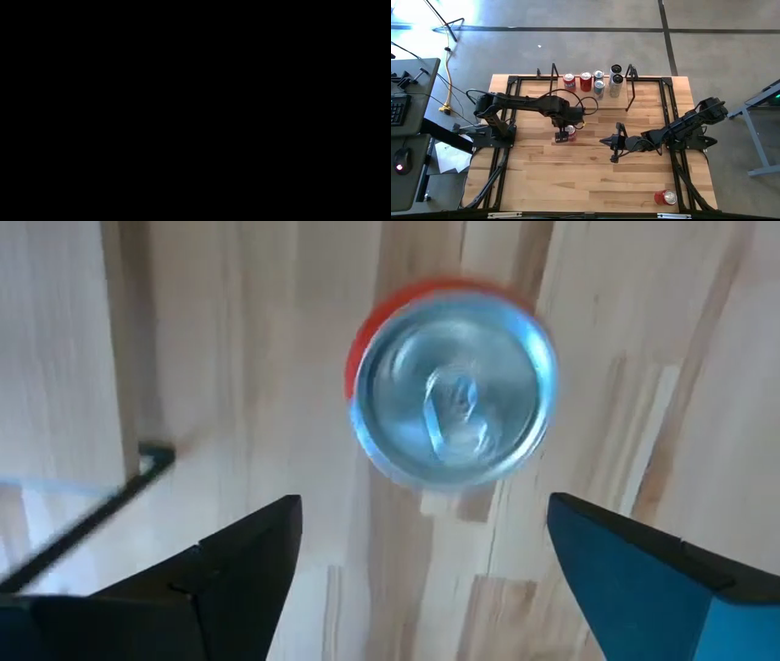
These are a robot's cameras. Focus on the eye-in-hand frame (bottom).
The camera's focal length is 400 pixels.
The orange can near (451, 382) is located 37 mm from the end effector's fingertips.
